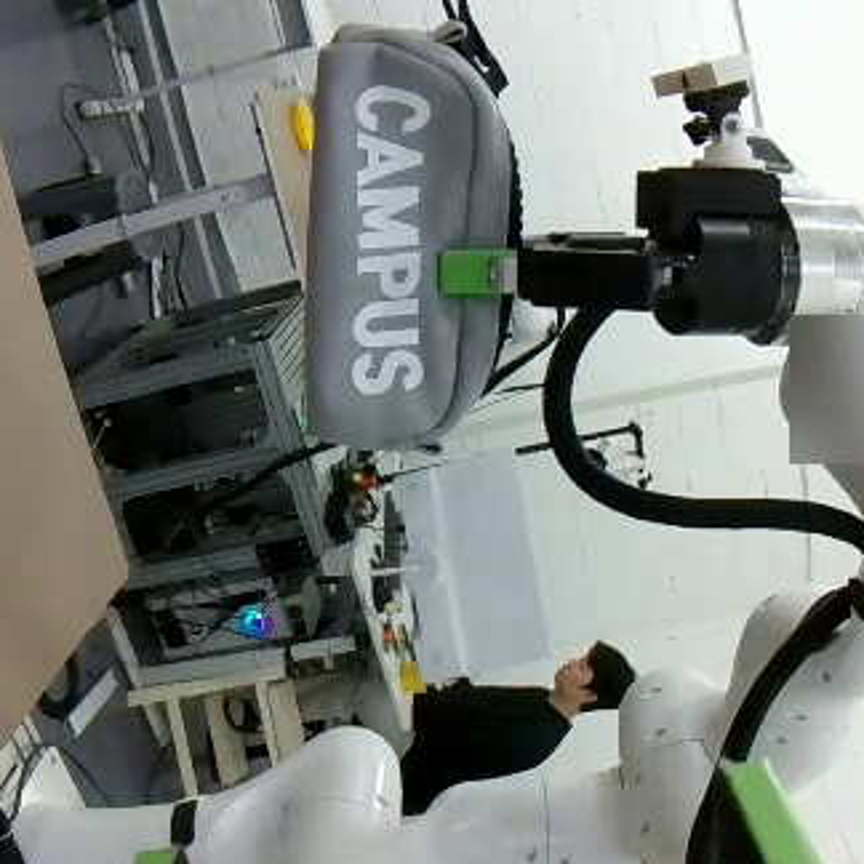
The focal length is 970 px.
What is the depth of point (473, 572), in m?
2.603
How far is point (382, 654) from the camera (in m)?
2.524
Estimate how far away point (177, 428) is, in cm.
253.8
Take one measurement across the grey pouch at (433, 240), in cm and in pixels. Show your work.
Actual size ≈ 10.5 cm
Opposite edges: (311, 234), (506, 244)
Apparent size = √((506 − 311)² + (244 − 234)²) = 195 px
